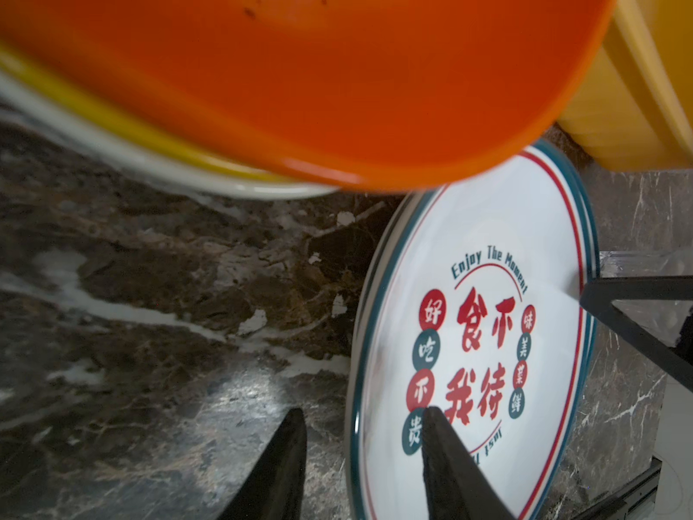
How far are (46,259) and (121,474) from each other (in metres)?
0.072

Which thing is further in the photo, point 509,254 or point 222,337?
point 509,254

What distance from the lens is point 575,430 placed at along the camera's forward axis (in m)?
0.296

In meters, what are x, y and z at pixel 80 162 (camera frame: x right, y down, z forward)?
(-0.080, -0.028, 0.093)

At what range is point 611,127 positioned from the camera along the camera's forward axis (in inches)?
7.42

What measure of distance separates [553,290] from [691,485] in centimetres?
63.2

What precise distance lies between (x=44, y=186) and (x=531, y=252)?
0.724 feet

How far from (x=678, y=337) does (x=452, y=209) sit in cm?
15.5

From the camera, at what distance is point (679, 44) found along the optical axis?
0.244 m

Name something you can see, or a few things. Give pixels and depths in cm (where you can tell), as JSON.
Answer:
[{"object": "plate", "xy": [481, 251], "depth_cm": 15.4}, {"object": "bowls", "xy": [310, 90]}]

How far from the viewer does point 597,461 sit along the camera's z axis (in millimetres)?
337

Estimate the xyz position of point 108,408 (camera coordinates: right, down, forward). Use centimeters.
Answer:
(-7.9, 4.6, 10.2)

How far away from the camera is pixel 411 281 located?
129 millimetres

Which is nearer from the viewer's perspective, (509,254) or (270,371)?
(270,371)

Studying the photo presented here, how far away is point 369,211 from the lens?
144 mm

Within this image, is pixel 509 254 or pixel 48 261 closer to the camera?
pixel 48 261

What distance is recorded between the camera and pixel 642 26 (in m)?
0.118

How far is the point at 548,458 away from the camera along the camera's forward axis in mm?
197
